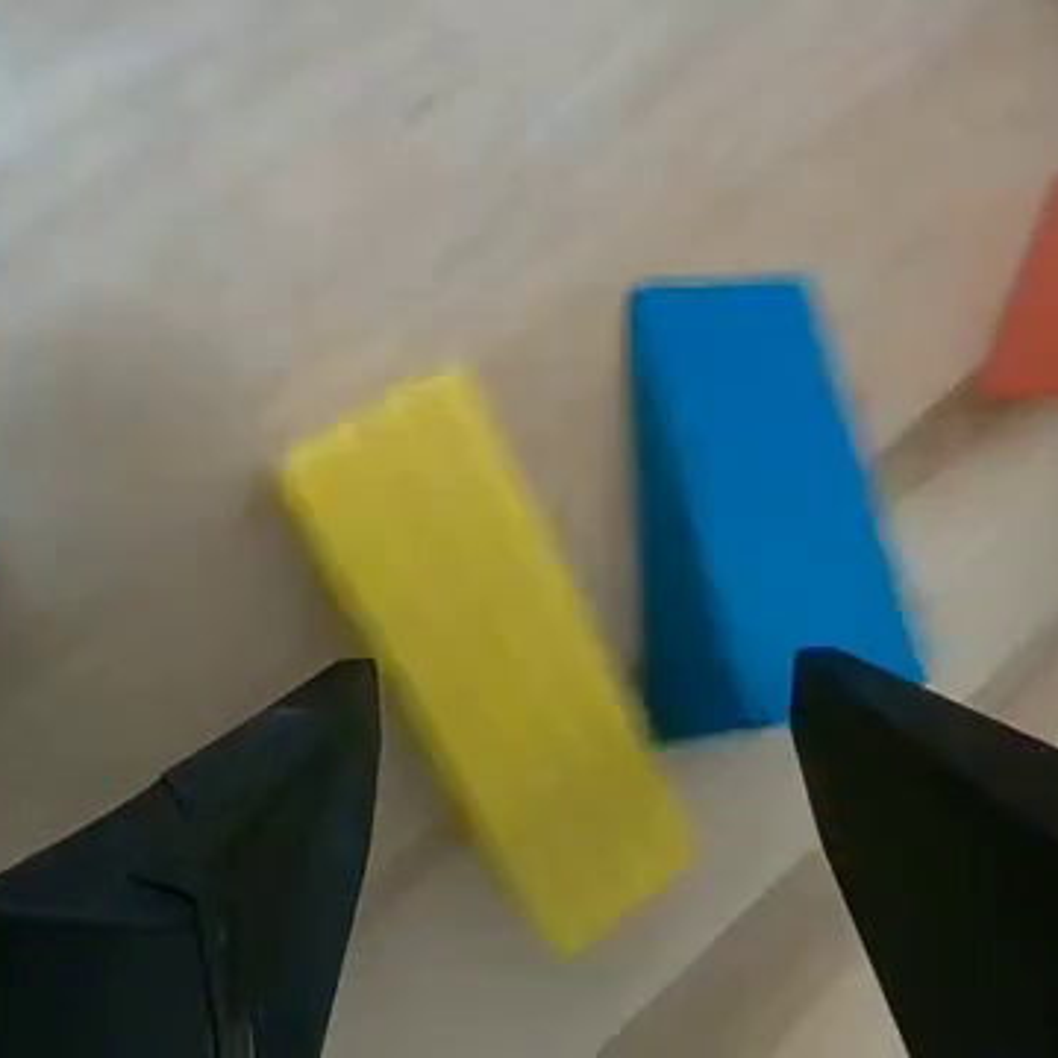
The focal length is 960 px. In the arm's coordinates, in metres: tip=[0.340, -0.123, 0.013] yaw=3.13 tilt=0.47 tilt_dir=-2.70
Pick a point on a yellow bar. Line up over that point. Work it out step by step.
Yellow bar: pixel (486, 653)
Spot straight below the gripper: (556, 694)
Gap right in the image ≈ -0.009 m
Gap up in the image ≈ 0.006 m
Image right, in the arm's axes = (cos(yaw), sin(yaw)) = (cos(3.13), sin(3.13)) = (-1.000, 0.012)
Image up, in the arm's axes = (-sin(yaw), cos(yaw)) = (-0.012, -1.000)
Move = gap right × image right + gap up × image up = -0.009 × (-1.000, 0.012) + 0.006 × (-0.012, -1.000) = (0.009, -0.006) m
Goal = tip + move = (0.340, -0.123) + (0.009, -0.006) = (0.349, -0.129) m
Distance to move = √(0.009² + (-0.006)²) = 0.011 m
Lined up already (within 0.02 m)? 0.011 < 0.02, so yes
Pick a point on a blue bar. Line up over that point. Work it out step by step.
Blue bar: pixel (759, 504)
Spot straight below the gripper: (556, 694)
Gap right in the image ≈ 0.029 m
Gap up in the image ≈ 0.021 m
Image right, in the arm's axes = (cos(yaw), sin(yaw)) = (cos(3.13), sin(3.13)) = (-1.000, 0.012)
Image up, in the arm's axes = (-sin(yaw), cos(yaw)) = (-0.012, -1.000)
Move = gap right × image right + gap up × image up = 0.029 × (-1.000, 0.012) + 0.021 × (-0.012, -1.000) = (-0.029, -0.021) m
Goal = tip + move = (0.340, -0.123) + (-0.029, -0.021) = (0.311, -0.144) m
Distance to move = √((-0.029)² + (-0.021)²) = 0.036 m
Lined up already (within 0.02 m)? 0.036 ≥ 0.02, so no
